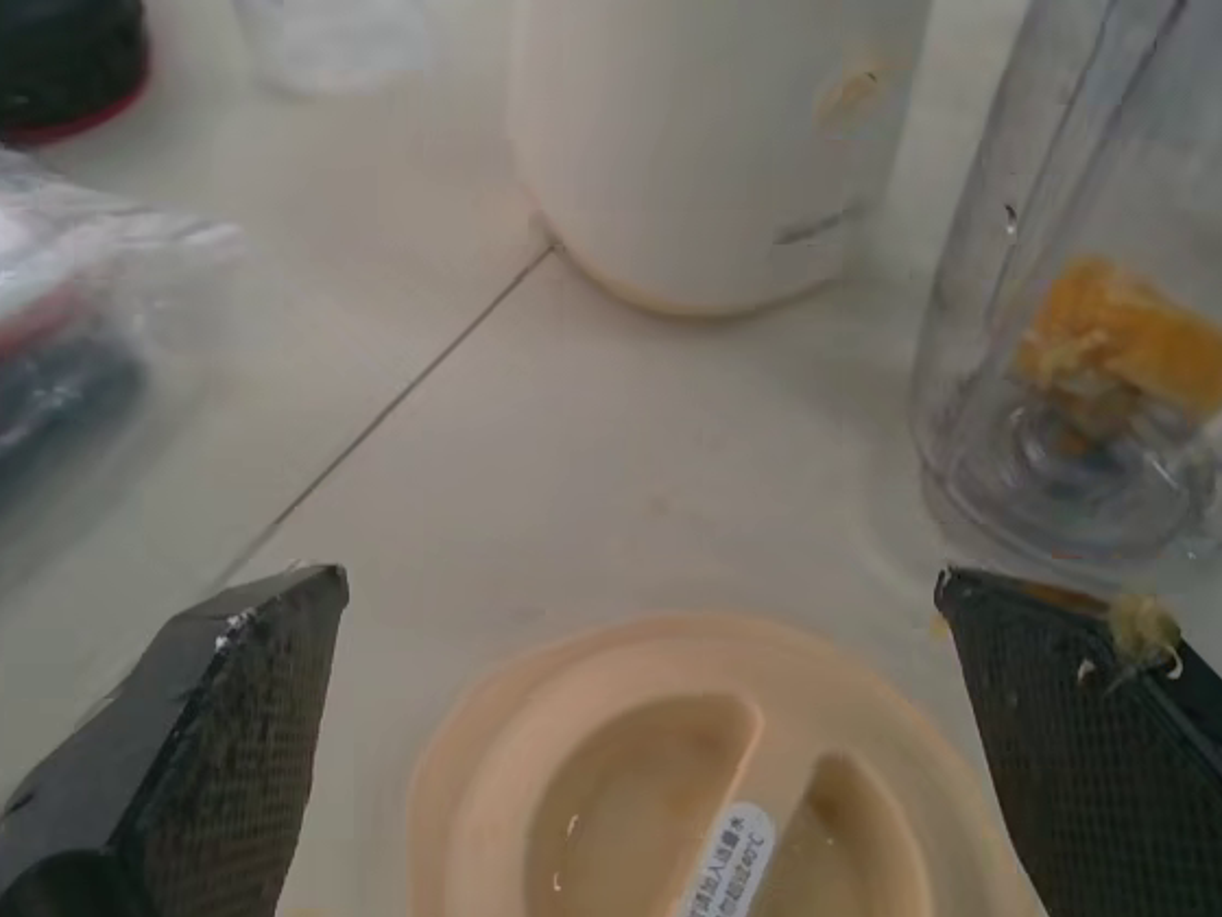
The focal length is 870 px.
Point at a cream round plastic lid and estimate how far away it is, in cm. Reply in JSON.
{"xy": [690, 830], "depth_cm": 18.5}
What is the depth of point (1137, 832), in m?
0.067
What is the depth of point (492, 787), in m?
0.183
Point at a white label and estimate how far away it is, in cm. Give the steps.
Pixel: (716, 904)
Endpoints: (689, 887), (748, 911)
Apparent size = √((748 − 689)² + (911 − 887)²) = 64 px
Physical size ≈ 1.2 cm
Depth = focal length × physical size ÷ apparent size = 870 × 1.2 ÷ 64 = 16.3 cm
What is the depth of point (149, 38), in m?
0.414
